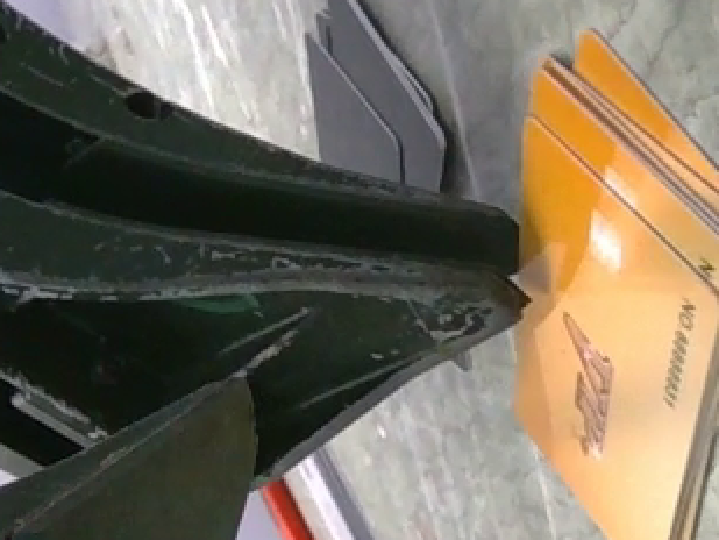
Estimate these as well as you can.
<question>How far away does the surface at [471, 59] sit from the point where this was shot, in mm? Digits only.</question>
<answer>198</answer>
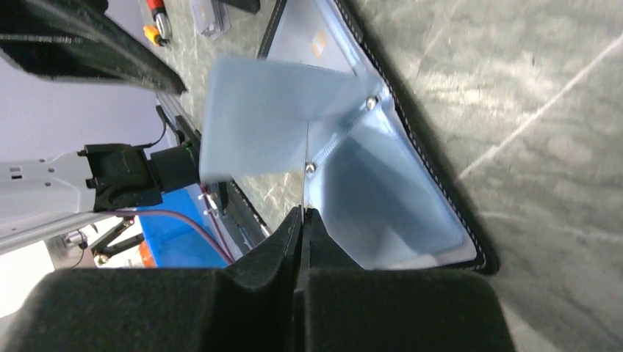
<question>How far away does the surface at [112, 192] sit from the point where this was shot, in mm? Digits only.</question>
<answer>397</answer>
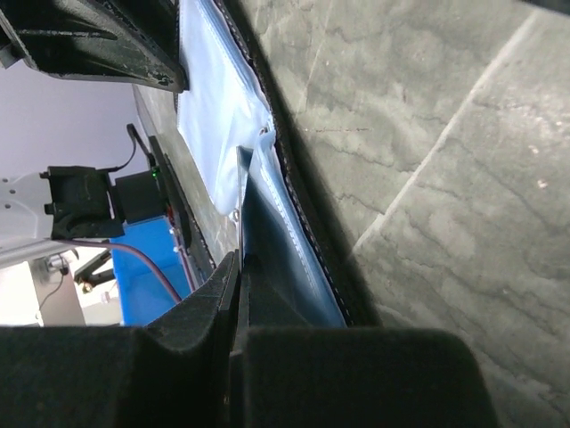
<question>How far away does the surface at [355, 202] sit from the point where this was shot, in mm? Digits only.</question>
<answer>95</answer>
